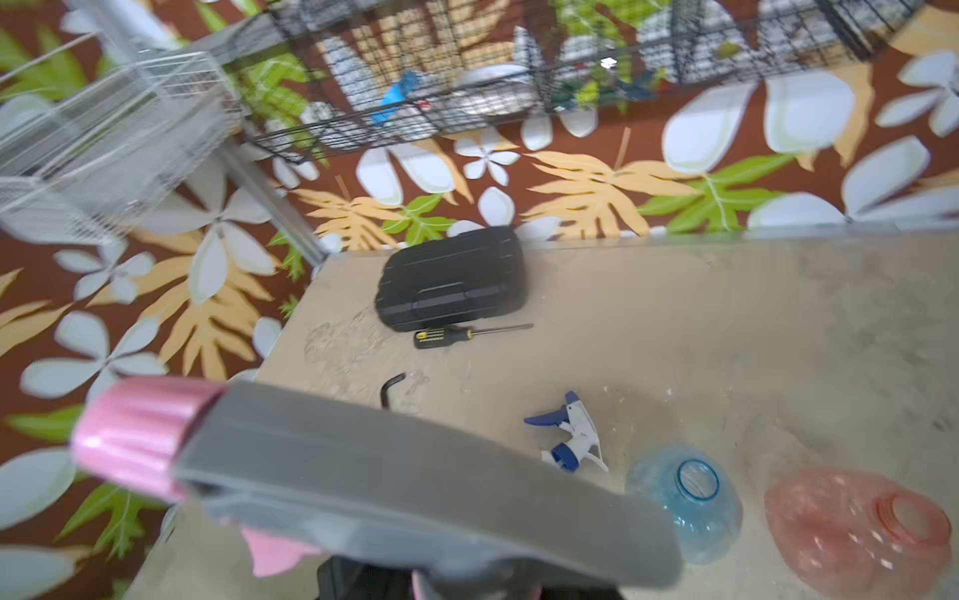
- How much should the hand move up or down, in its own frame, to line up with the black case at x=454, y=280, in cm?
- 12.0 centimeters down
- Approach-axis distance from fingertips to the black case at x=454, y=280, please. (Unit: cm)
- 41.7 centimeters
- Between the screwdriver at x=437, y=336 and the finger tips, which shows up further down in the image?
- the finger tips
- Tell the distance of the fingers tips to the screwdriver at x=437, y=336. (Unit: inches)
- 17.3 inches
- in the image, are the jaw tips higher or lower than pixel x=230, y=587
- higher
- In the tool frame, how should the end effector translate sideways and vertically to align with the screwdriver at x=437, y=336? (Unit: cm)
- 6.6 centimeters left / 19.7 centimeters down
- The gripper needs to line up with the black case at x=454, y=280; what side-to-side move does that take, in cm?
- 3.9 centimeters left
